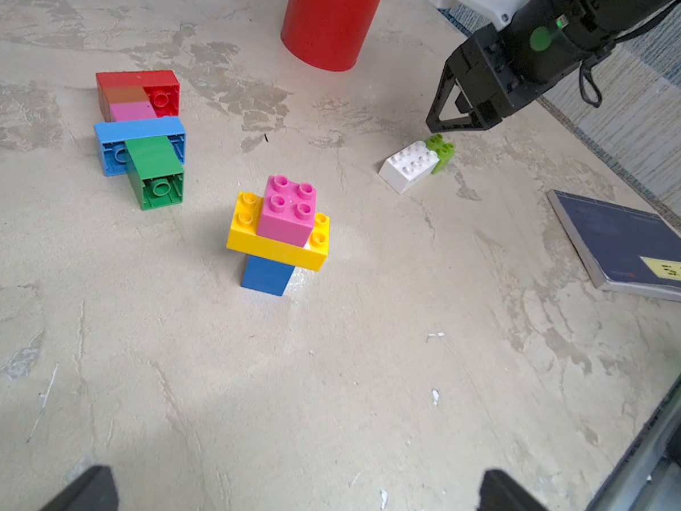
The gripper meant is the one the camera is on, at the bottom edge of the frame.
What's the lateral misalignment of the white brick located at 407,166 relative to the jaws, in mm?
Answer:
That's 104 millimetres to the right.
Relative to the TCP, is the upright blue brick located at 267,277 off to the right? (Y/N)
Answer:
N
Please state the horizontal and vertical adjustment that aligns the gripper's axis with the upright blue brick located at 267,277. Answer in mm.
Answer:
The gripper should go 25 millimetres to the left and 36 millimetres down.
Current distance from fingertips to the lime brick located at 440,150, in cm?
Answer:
38.9 centimetres.
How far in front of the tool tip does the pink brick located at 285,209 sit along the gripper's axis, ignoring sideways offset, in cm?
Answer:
Approximately 15.3 centimetres.
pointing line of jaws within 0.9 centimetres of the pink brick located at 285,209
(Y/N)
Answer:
N
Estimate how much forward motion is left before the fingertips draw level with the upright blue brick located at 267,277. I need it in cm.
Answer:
About 17.2 centimetres along the axis.
